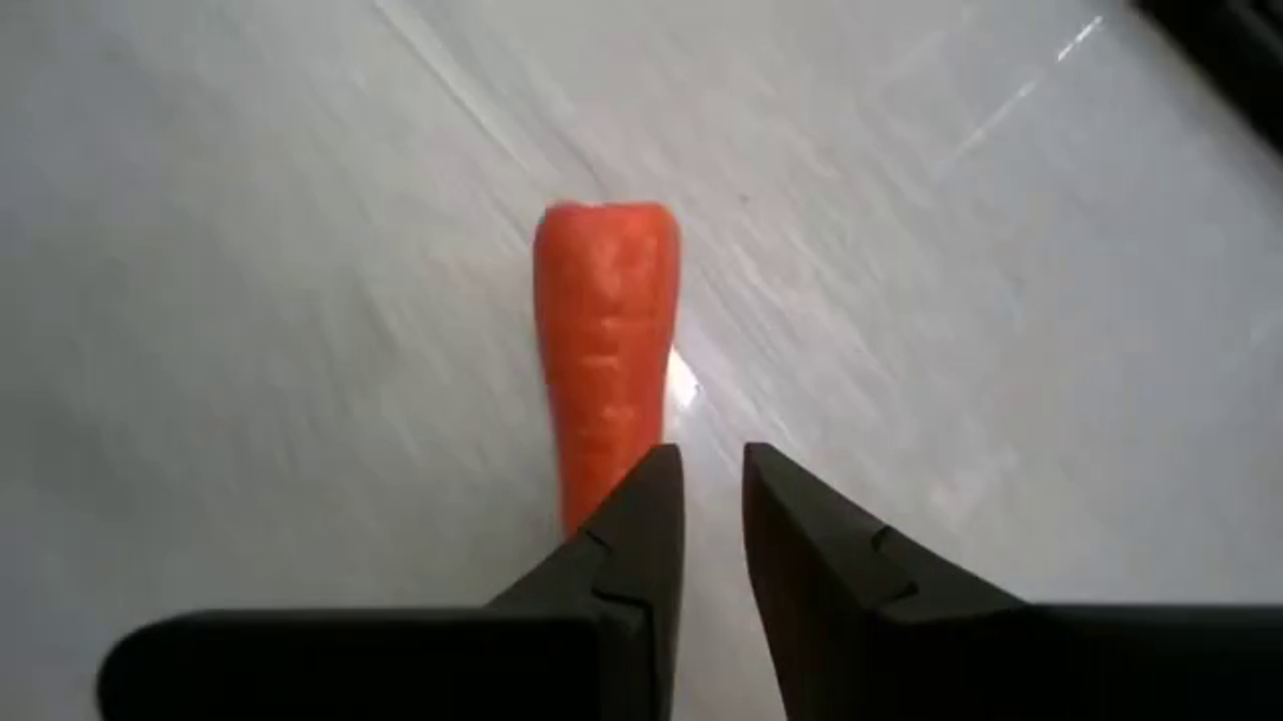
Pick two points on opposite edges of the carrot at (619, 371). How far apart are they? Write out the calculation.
Actual span ≈ 3.2 cm
Edges: (544, 371), (668, 371)
Span in the image = 668 − 544 = 124 px
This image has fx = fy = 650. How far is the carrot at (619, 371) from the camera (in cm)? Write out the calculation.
Depth = focal length × actual span / span in the image = 650 × 3.2 / 124 = 16.8 cm
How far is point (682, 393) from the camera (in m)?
0.198
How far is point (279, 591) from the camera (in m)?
0.182
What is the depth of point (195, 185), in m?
0.199
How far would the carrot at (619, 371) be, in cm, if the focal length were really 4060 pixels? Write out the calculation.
Depth = focal length × actual span / span in the image = 4060 × 3.2 / 124 = 104.8 cm
